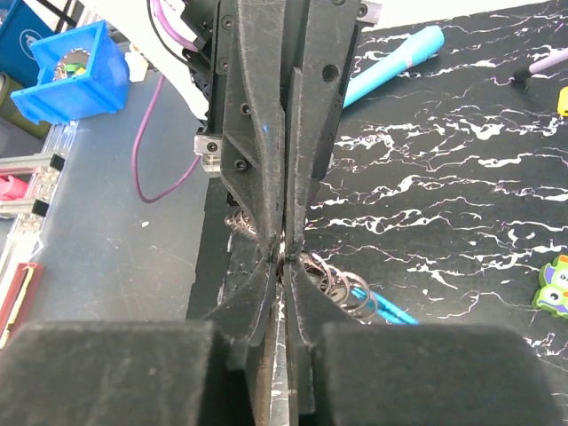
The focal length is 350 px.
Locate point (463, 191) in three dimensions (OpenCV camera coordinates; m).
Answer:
(0.251, -0.035, 0.485)

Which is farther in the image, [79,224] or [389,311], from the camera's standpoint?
[79,224]

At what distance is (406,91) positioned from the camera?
570 millimetres

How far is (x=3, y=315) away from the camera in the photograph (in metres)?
0.626

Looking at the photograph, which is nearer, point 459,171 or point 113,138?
point 459,171

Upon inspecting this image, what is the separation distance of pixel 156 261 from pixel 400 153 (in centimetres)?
43.8

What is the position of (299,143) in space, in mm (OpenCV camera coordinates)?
(6, -29, 139)

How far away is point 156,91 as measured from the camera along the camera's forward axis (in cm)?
73.3

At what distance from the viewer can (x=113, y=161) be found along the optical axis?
2.361ft

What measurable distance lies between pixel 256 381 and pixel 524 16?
72.5cm

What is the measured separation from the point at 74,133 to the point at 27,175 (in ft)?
0.477

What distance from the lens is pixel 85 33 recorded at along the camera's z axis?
0.732 meters

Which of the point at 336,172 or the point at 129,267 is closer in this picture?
the point at 336,172

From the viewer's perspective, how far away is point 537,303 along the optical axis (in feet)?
1.304

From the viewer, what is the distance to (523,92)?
0.510m

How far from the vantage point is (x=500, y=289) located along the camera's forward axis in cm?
42.8

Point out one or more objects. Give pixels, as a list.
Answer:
- keyring (342, 282)

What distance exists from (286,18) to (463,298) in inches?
16.16
